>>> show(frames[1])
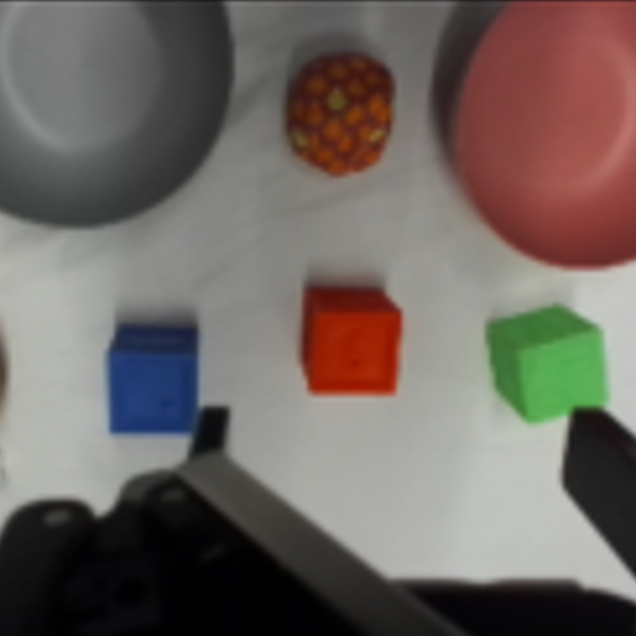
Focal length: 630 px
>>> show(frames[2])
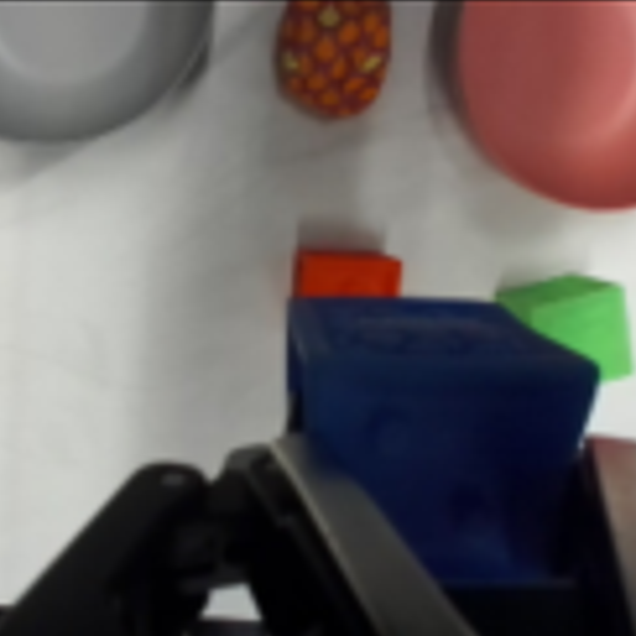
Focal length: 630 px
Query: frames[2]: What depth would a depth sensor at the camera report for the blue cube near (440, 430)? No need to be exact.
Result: Looking through the camera, the blue cube near (440, 430) is about 12 centimetres away.
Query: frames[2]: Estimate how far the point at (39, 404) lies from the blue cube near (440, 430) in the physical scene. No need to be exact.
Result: A straight line from the blue cube near (440, 430) to the point at (39, 404) would be 35 centimetres long.
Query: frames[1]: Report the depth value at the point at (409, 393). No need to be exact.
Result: The point at (409, 393) lies at roughly 47 centimetres from the camera.
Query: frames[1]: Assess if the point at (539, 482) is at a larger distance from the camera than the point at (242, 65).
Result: yes
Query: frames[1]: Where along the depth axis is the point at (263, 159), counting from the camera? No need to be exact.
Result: Seen from the camera, the point at (263, 159) lies at a depth of 40 centimetres.
